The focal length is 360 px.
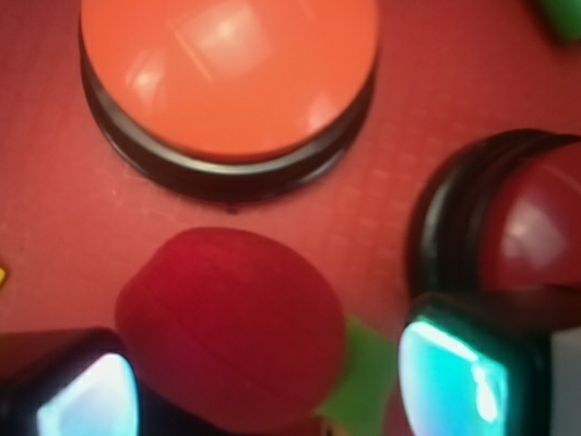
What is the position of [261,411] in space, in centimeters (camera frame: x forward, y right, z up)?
(7.2, -0.6, -4.0)

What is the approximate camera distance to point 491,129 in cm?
13.0

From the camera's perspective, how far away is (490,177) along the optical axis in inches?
4.10

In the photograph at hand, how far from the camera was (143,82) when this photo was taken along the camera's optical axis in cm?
7.8

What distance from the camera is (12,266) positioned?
0.103m

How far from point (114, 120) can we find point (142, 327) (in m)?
0.050

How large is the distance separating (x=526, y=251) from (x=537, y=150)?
0.031 m

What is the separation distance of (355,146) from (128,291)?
0.270 feet

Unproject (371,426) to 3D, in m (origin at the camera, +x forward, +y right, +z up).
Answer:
(0.087, 0.020, -0.052)

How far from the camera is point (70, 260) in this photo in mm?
105

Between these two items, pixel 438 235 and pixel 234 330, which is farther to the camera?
pixel 438 235

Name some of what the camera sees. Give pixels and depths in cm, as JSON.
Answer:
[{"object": "fuzzy dark-red plush ball", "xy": [228, 326], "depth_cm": 7.1}]

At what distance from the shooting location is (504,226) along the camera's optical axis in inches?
3.70

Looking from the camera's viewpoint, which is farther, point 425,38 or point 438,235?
point 425,38

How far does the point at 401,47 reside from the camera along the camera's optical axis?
126 millimetres

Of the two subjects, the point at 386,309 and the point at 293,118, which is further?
the point at 386,309

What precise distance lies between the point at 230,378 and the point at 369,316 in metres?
0.061

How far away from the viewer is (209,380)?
0.069 meters
